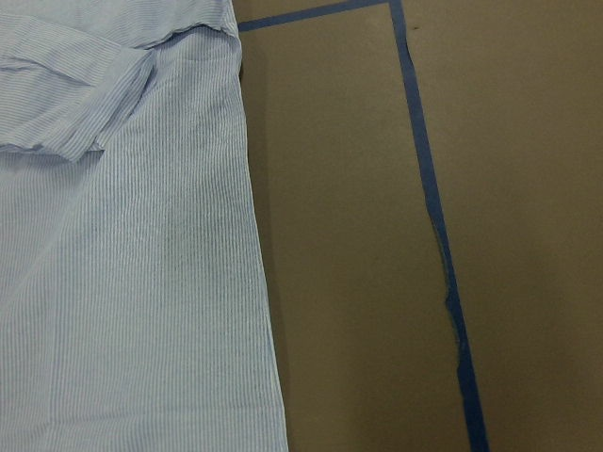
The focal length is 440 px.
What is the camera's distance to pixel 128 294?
0.310 meters

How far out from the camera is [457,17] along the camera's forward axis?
0.343 m

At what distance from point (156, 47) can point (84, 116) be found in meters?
0.090

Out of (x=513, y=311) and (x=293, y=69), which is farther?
(x=293, y=69)

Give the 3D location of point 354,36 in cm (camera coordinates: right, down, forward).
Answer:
(4.2, -15.3, 35.4)

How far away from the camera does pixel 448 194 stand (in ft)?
0.974

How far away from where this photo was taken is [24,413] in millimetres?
292

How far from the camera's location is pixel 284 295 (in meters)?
0.294

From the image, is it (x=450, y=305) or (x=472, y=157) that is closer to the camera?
(x=450, y=305)

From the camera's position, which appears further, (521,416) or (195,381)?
(195,381)

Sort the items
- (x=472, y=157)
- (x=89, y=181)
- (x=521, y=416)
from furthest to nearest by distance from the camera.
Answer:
(x=89, y=181)
(x=472, y=157)
(x=521, y=416)

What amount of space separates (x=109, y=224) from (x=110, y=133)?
0.262 ft

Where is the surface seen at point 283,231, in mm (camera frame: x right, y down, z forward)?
(-14, 5, 309)

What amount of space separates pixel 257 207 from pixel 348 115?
3.87 inches

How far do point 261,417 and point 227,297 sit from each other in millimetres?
80

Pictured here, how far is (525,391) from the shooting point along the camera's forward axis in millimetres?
251

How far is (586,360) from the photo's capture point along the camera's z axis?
25.0cm

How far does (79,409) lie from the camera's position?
0.948 ft

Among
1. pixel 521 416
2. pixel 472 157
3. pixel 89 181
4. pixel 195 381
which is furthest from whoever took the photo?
pixel 89 181

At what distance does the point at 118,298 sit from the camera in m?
0.310

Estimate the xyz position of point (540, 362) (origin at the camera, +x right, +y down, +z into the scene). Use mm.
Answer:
(139, 80, 254)

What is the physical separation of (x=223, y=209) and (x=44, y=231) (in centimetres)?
14.6

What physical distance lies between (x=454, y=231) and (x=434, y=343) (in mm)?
74
